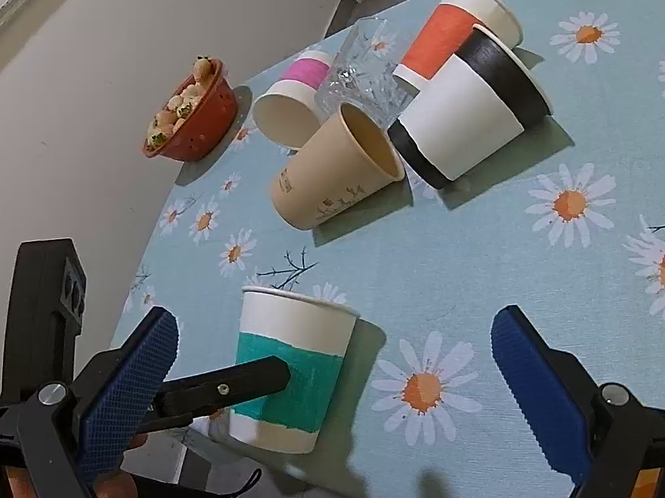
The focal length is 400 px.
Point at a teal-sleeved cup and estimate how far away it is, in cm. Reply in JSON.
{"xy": [302, 329], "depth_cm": 20.5}
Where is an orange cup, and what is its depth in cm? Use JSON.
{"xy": [464, 7], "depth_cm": 25.0}
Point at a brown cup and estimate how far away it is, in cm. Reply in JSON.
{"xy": [349, 160], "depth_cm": 26.2}
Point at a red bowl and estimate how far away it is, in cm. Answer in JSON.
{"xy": [204, 127], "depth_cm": 53.7}
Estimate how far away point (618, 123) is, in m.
0.197
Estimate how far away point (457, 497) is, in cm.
15.2
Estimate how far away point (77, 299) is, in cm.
19.0
